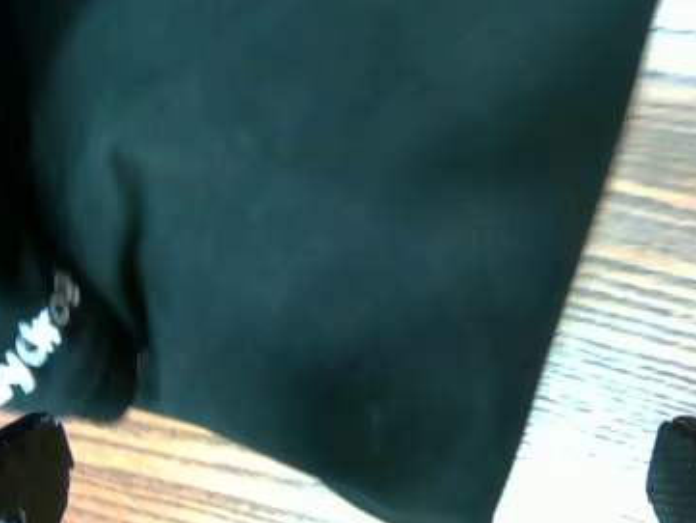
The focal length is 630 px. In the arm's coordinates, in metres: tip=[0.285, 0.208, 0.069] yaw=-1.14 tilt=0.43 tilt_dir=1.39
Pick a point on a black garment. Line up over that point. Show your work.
Black garment: at (238, 95)
Spot straight below the gripper: (461, 301)
Offset right in the picture ≈ -0.064 m
Offset up in the picture ≈ 0.053 m
Picture right, in the arm's axes = (cos(yaw), sin(yaw)) = (cos(-1.14), sin(-1.14)) = (0.418, -0.909)
Picture up, in the arm's axes = (-sin(yaw), cos(yaw)) = (0.909, 0.418)
Move = offset right × picture right + offset up × picture up = -0.064 × (0.418, -0.909) + 0.053 × (0.909, 0.418) = (0.021, 0.080) m
Goal = tip + move = (0.285, 0.208) + (0.021, 0.080) = (0.306, 0.288) m
Distance to move = √(0.021² + 0.080²) = 0.083 m
Lined up before the move (within 0.02 m)? 0.083 ≥ 0.02, so no
